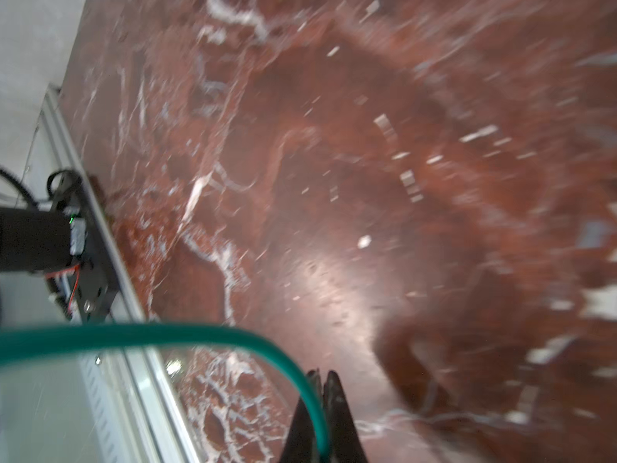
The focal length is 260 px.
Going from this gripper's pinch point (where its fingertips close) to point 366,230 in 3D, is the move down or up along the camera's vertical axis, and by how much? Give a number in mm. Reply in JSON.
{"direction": "up", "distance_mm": 52}

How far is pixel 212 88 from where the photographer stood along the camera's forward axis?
0.200m

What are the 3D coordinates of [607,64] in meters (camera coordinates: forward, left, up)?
(0.081, -0.098, 0.051)

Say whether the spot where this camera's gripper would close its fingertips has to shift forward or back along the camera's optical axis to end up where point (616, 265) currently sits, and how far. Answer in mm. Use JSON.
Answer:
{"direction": "back", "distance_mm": 17}

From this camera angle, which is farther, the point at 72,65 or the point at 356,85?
the point at 72,65

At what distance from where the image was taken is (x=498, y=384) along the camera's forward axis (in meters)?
0.092

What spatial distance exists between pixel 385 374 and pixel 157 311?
0.193 m

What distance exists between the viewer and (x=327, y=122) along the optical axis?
0.140 metres

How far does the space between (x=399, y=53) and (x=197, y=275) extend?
0.591 ft

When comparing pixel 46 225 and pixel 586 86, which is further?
pixel 46 225

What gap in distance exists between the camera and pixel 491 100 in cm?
9.9

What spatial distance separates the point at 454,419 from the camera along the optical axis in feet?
0.323

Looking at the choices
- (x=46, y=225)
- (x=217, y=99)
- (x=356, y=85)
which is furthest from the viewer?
(x=46, y=225)

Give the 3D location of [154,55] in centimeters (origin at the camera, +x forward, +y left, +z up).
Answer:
(25.4, 14.5, 15.6)

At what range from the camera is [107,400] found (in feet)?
0.843

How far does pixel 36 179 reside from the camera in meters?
0.456

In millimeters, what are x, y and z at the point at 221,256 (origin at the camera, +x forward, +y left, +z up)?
(182, 59, -16)

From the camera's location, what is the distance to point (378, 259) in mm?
120

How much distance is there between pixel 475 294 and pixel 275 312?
101mm

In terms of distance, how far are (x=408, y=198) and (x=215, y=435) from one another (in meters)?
0.184

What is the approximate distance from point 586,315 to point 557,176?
0.144ft

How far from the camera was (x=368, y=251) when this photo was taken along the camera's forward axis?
123mm

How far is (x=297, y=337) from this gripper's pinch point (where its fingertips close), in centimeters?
4.9

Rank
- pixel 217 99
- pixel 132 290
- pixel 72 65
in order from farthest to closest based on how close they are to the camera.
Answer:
pixel 72 65, pixel 132 290, pixel 217 99

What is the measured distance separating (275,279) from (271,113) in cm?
9.6

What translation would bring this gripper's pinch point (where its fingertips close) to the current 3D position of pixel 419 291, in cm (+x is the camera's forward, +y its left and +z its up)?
(1.5, -4.5, 2.7)
